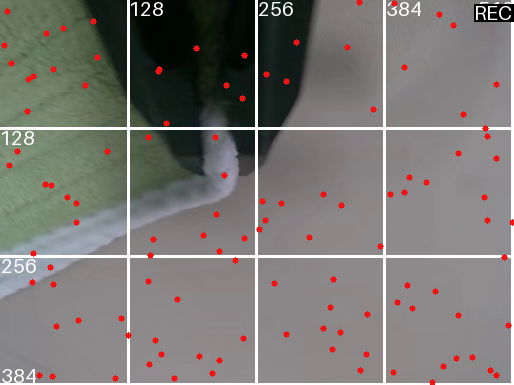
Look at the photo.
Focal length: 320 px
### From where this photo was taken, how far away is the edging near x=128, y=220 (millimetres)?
approx. 99 millimeters

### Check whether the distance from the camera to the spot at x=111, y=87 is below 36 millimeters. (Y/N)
N

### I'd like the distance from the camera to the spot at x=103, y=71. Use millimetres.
approx. 80 millimeters

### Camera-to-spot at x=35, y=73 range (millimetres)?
approx. 79 millimeters

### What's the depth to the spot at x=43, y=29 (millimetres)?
approx. 75 millimeters

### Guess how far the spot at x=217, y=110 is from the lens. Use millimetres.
approx. 71 millimeters

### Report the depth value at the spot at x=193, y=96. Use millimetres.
approx. 62 millimeters

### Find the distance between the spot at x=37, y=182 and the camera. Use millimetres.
approx. 94 millimeters

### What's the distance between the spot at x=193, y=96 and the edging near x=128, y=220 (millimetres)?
approx. 54 millimeters

